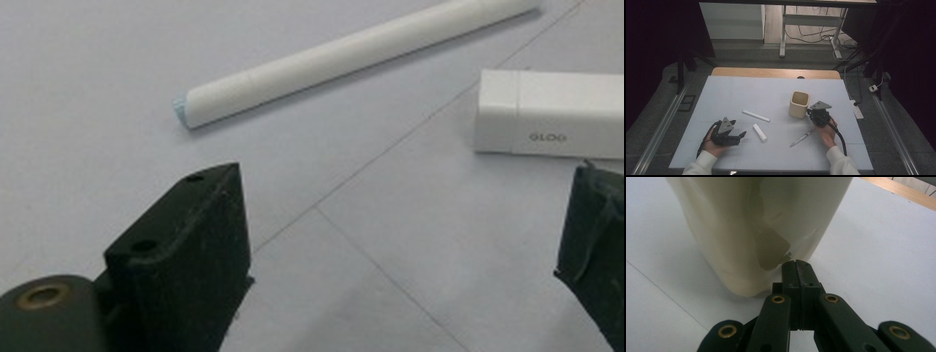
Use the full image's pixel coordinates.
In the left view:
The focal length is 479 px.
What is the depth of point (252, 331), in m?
0.131
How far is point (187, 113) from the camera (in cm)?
16.7
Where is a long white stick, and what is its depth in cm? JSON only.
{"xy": [358, 47], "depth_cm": 17.4}
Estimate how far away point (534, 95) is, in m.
0.140
